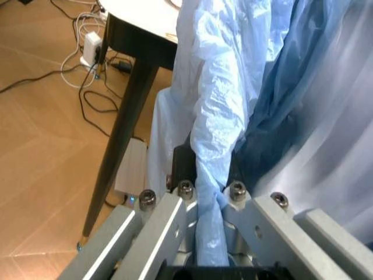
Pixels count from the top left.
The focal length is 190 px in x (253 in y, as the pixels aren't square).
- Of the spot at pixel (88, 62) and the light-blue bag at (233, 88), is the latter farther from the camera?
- Nope.
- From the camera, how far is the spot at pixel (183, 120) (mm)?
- 151 millimetres.
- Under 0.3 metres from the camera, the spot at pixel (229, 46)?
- Yep.
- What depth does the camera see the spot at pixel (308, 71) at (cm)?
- 16.7 centimetres.
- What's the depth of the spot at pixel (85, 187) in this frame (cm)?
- 84.6 centimetres.
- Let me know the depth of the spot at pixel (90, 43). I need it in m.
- 1.063 metres.
